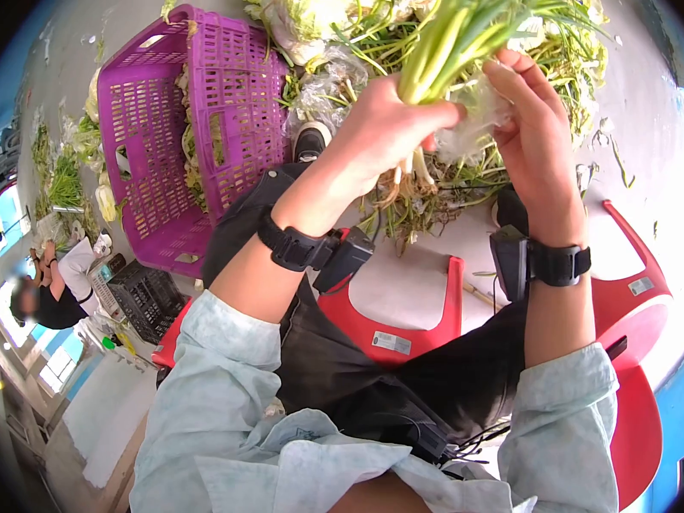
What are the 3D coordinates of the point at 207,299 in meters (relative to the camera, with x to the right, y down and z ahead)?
(-0.134, 0.042, 0.236)

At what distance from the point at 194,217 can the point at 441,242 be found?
2.802 ft

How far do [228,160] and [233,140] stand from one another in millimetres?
53

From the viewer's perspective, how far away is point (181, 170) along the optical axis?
2.520 feet

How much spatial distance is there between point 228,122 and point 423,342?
0.603 m

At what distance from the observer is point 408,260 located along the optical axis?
2.801ft

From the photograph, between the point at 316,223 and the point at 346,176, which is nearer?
the point at 346,176

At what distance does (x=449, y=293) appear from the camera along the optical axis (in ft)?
2.173

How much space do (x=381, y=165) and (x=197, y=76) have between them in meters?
0.407

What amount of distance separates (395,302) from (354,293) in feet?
0.520

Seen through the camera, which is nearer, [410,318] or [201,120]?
[201,120]

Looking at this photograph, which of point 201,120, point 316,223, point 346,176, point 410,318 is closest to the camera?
point 346,176

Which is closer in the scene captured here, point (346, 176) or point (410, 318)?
point (346, 176)

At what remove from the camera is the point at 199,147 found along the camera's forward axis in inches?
15.24

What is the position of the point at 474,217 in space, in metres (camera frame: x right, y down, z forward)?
(0.399, -0.120, 0.718)

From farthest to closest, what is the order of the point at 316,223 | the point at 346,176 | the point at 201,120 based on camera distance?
the point at 201,120 → the point at 316,223 → the point at 346,176

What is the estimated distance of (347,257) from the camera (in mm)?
241

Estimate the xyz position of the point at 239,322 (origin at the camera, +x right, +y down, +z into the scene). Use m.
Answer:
(-0.098, 0.062, 0.233)

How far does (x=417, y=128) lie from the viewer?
0.177 meters

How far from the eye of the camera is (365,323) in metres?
0.516

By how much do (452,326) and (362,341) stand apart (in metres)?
0.244

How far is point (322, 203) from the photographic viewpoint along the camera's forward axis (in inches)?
8.07

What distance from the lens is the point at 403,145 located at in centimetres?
18.3
